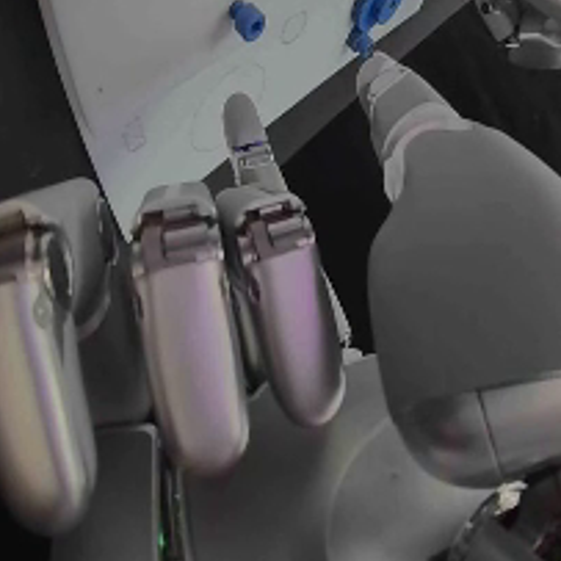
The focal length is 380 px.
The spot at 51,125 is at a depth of 14.3 cm.
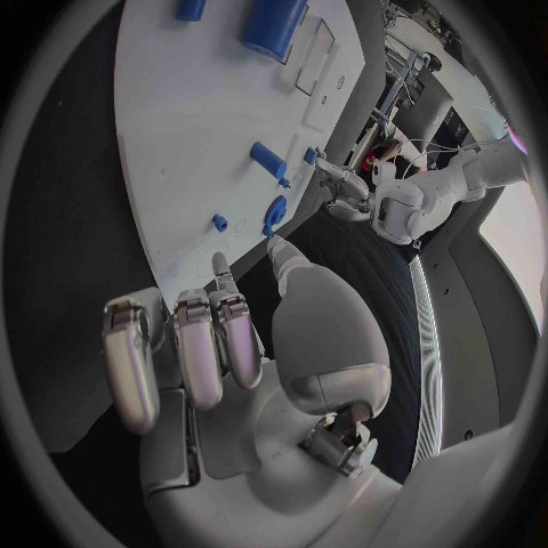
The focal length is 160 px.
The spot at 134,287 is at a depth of 12.7 cm.
